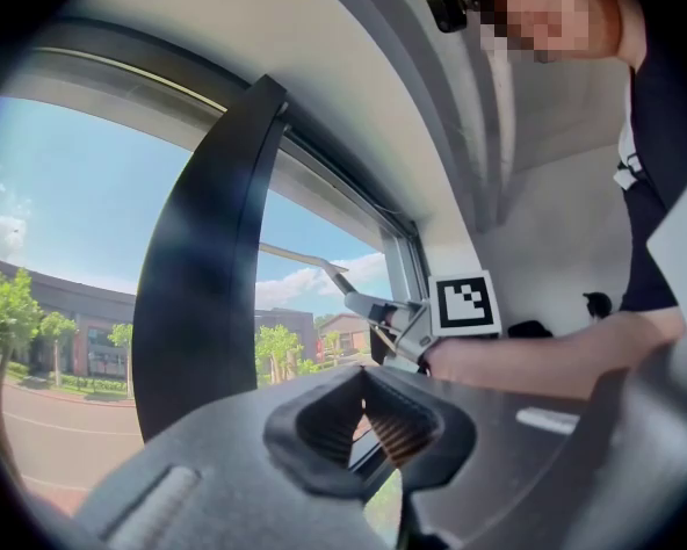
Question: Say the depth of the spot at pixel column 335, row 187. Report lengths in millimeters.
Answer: 561 mm

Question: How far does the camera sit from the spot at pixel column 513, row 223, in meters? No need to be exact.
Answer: 1.19 m

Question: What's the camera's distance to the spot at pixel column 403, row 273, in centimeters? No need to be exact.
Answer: 86 cm

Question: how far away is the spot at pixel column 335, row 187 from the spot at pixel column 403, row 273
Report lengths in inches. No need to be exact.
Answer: 21 in

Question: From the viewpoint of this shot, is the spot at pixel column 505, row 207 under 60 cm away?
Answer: no

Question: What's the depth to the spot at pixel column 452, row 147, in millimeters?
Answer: 676 mm

